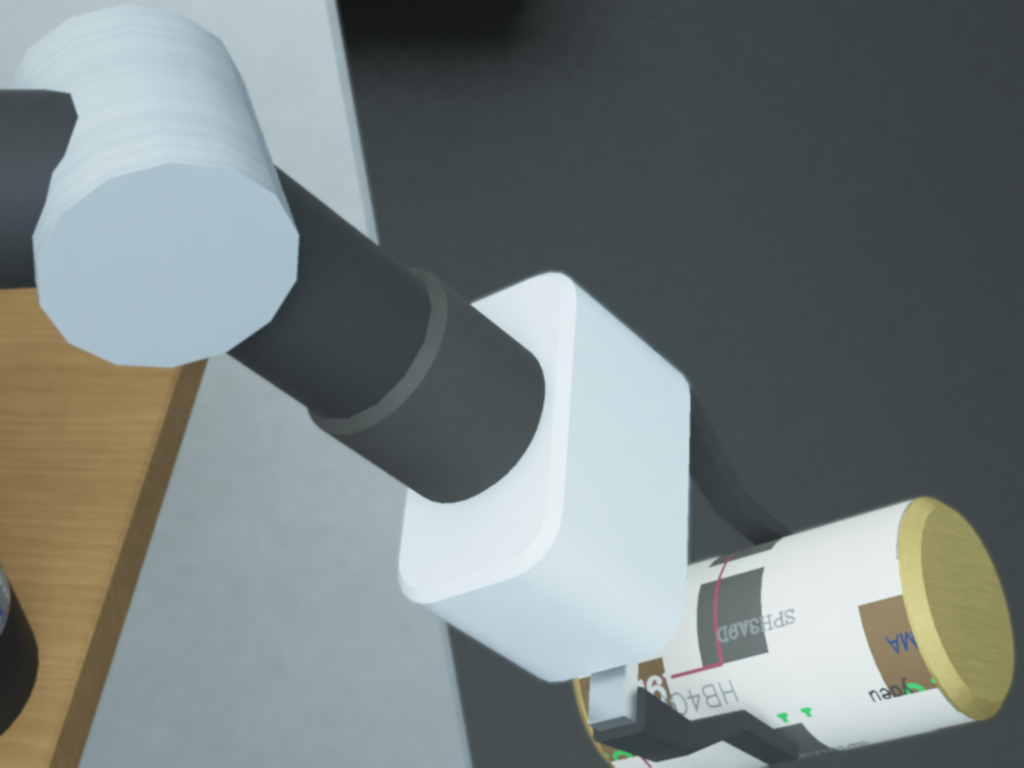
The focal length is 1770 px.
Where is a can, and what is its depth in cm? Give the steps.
Pixel: (837, 637)
Edge pixels: (794, 535), (847, 748)
Apparent size = √((847 − 794)² + (748 − 535)²) = 219 px
Actual size ≈ 6.4 cm
Distance = focal length × actual size / apparent size = 1770 × 6.4 / 219 = 51.7 cm
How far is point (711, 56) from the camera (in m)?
2.473
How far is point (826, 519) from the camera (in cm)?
188.8
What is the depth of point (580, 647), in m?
0.451
